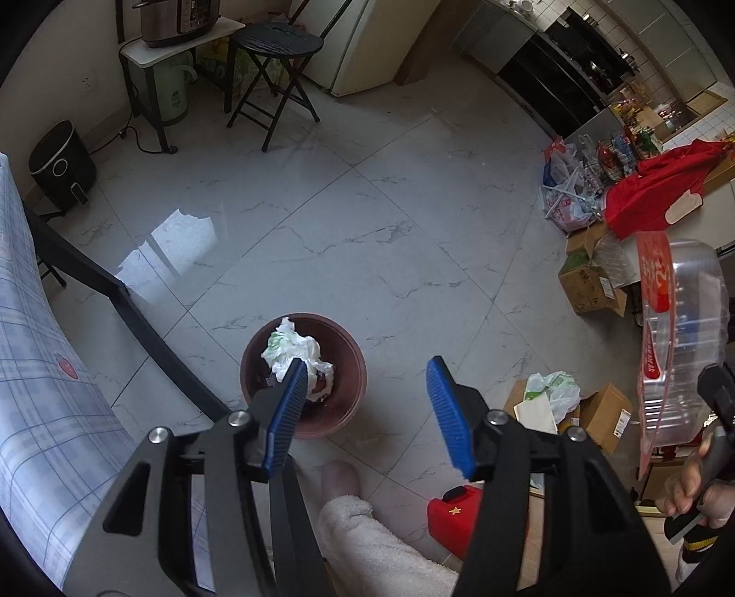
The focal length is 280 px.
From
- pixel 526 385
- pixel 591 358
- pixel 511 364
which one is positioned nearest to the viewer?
pixel 526 385

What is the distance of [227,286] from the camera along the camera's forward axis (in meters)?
0.770

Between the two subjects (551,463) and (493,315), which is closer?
(551,463)

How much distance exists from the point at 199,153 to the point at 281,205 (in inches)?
16.50

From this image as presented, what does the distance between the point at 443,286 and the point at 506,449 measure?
100.7 centimetres

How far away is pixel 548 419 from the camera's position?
85.1cm

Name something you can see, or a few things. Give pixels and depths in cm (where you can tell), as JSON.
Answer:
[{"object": "checked blue cloth", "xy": [41, 367]}, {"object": "brown round trash bin", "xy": [351, 367], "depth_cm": 61.9}, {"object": "black stool", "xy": [275, 60]}, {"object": "air fryer", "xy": [62, 160]}, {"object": "fridge", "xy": [367, 41]}]

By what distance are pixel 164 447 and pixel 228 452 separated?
0.022 metres

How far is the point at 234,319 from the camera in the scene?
29.69 inches

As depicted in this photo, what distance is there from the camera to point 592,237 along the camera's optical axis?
125.3cm

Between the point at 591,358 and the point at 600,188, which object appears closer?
the point at 591,358

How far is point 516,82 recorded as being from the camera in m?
1.849

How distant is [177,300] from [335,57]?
116.4cm

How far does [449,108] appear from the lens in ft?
4.787

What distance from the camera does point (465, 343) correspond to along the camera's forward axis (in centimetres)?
101.2

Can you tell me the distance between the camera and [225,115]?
90.1 cm

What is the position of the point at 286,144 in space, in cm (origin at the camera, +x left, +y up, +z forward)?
(32.0, 58.9, 96.6)

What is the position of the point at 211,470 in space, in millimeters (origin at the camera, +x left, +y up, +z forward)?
(41, -46, 55)
